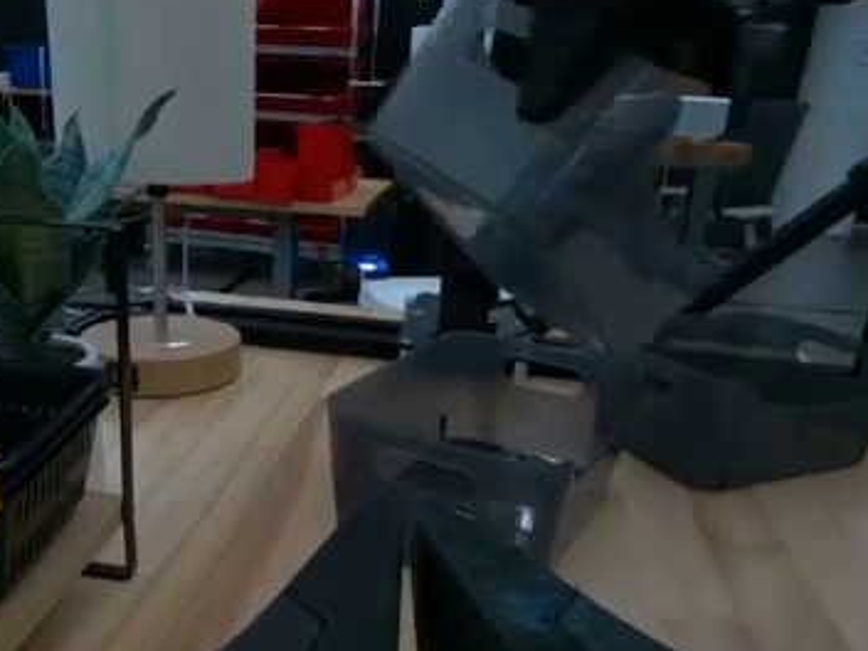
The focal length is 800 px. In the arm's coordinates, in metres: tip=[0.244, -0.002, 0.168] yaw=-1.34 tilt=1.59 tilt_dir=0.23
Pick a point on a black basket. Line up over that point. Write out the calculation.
Black basket: pixel (6, 413)
Spot straight below the gripper: below the picture
Error right in the picture ≈ -0.169 m
Error up in the picture ≈ 0.266 m
Picture right, in the arm's axes = (cos(yaw), sin(yaw)) = (cos(-1.34), sin(-1.34)) = (0.229, -0.973)
Picture up, in the arm's axes = (-sin(yaw), cos(yaw)) = (0.973, 0.229)
Move = error right * picture right + error up * picture up = -0.169 * (0.229, -0.973) + 0.266 * (0.973, 0.229) = (0.220, 0.225) m
Target = tip + move = (0.244, -0.002) + (0.220, 0.225) = (0.464, 0.223) m
Length of the move = sqrt(0.220^2 + 0.225^2) = 0.315 m
Lined up before moving (within 0.02 m)? 0.315 >= 0.02, so no
